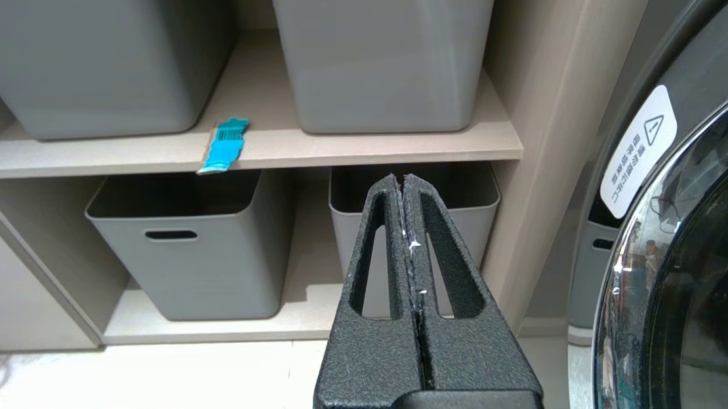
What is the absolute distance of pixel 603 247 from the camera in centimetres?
35.7

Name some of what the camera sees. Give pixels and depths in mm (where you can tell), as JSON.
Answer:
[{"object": "teal barcoded wrapper", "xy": [226, 143], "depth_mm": 558}, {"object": "washing machine door", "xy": [699, 261]}]

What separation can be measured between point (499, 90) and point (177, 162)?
0.461m

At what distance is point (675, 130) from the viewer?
0.267 meters

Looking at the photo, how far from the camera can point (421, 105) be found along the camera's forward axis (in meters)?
0.530

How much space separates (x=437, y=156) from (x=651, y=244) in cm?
28.5

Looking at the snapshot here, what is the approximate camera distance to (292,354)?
0.817 metres

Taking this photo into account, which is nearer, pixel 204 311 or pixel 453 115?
pixel 453 115

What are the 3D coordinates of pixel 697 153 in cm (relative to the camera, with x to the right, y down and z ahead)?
(20.1, -3.1, 25.2)

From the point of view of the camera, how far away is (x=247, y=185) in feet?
2.878

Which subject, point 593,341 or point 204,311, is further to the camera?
point 204,311

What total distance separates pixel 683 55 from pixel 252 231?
1.854 feet

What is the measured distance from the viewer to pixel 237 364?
31.60 inches

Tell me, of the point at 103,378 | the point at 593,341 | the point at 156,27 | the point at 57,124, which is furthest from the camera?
the point at 103,378

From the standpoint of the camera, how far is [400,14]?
44.9 centimetres

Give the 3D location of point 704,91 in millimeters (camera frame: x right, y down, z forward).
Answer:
(200, -67, 245)

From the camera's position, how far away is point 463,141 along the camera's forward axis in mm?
554

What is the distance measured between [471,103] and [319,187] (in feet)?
1.920
